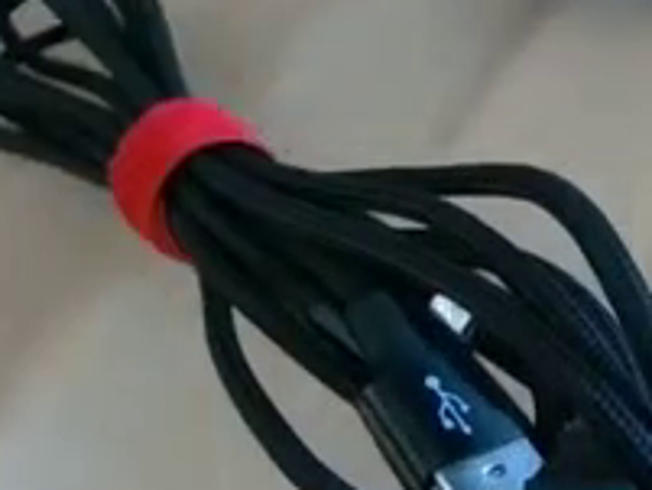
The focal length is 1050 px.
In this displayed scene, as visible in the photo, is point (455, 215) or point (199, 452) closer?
point (455, 215)

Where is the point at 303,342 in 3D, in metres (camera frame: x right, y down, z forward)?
(-0.002, 0.011, 0.122)

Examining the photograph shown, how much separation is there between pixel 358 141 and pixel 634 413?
11.8 cm

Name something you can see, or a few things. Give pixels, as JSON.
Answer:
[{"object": "red band", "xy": [147, 157]}, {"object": "metal plug", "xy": [491, 488]}]

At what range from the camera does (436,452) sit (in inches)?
4.10

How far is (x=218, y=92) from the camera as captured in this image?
0.227 m

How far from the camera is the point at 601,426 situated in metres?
0.095

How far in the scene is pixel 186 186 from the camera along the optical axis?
0.140 metres

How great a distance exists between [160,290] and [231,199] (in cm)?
7.3

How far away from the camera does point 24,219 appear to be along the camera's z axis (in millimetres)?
227

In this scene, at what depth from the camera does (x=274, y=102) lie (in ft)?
0.721

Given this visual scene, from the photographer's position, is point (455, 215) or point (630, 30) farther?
point (630, 30)

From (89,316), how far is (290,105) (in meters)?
0.055

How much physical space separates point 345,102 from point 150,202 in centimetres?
7.8

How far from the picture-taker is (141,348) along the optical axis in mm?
199

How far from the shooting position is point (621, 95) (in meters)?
0.189

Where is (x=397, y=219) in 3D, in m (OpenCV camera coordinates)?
(0.009, -0.003, 0.128)
